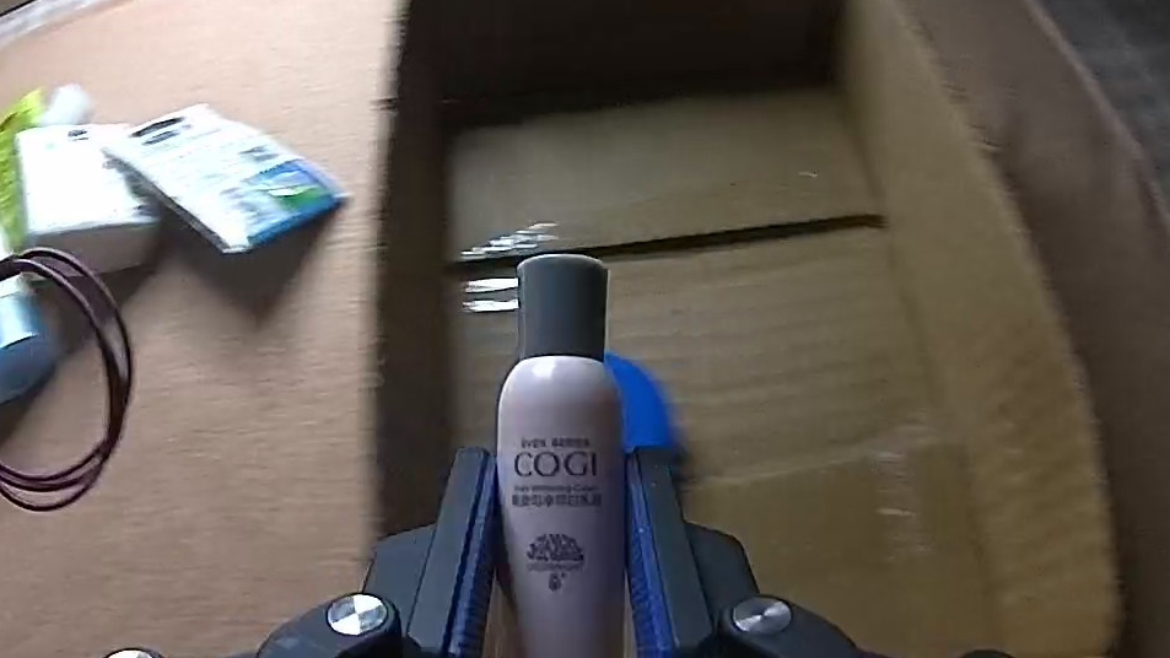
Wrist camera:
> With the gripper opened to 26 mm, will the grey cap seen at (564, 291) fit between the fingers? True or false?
True.
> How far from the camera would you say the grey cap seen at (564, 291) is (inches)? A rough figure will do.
5 in.
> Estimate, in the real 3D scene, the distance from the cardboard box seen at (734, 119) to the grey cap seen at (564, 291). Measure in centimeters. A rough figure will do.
18 cm.
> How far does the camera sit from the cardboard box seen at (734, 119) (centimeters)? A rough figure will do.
28 cm.
